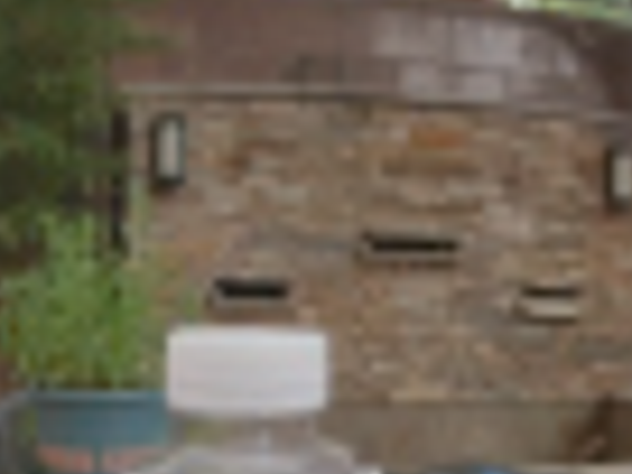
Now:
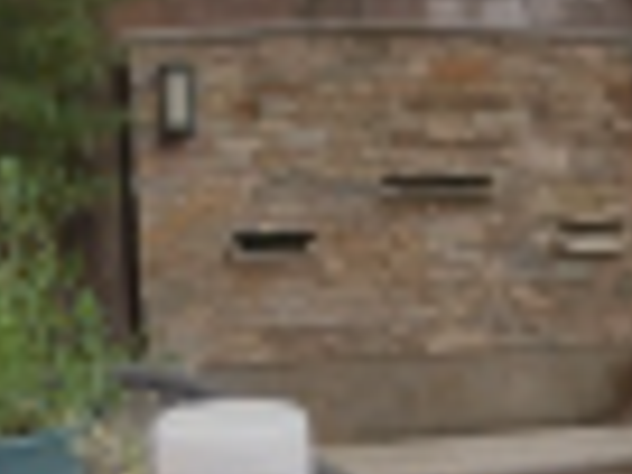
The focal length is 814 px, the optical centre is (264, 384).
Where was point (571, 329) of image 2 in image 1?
[528, 387]
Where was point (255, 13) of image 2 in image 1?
[250, 73]
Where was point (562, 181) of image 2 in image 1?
[526, 247]
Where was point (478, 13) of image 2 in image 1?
[456, 86]
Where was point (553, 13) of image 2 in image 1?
[526, 88]
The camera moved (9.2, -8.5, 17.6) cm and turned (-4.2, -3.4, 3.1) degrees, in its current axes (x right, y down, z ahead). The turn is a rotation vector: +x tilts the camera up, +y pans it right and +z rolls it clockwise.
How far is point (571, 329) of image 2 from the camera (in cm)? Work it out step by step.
Match in image 1: (528, 387)
Lens distortion: too large to triangulate
Estimated depth ≈ 344.6 cm
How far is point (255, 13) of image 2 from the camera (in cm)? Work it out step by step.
Match in image 1: (250, 73)
Lens distortion: too large to triangulate
Estimated depth ≈ 307.9 cm
